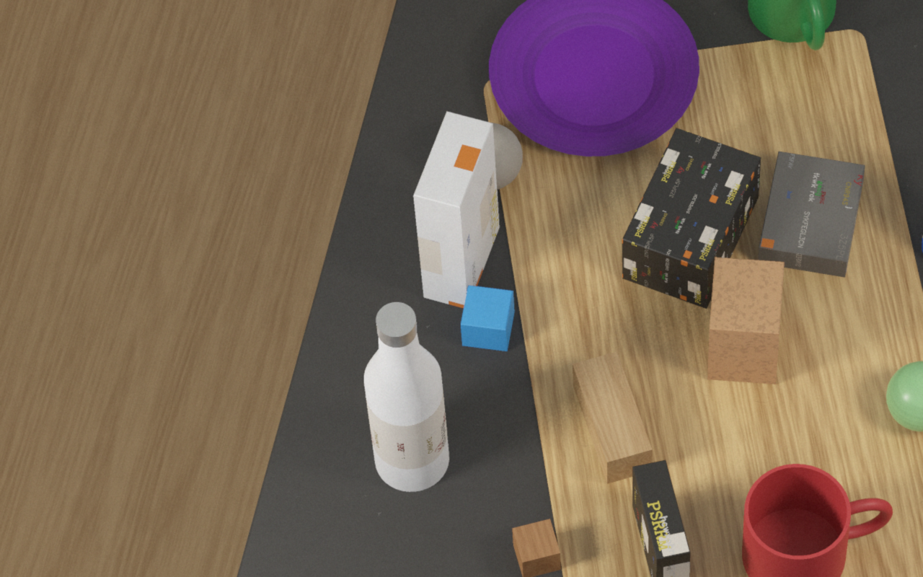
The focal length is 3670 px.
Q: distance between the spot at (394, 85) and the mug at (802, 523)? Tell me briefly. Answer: Just about 1.8 feet.
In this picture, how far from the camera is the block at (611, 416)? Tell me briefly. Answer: 9.6 feet, roughly.
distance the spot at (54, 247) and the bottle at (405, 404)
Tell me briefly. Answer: Around 4.4 feet, point to point.
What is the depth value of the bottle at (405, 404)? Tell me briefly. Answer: I'd estimate 9.3 feet.
